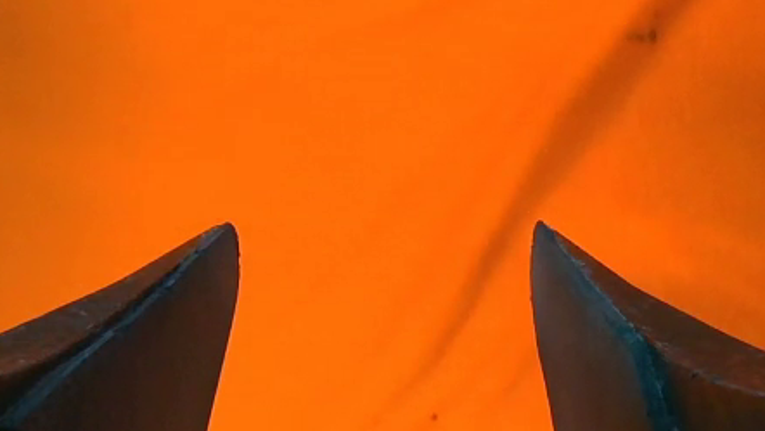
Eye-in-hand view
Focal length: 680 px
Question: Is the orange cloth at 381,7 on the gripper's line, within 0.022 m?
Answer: no

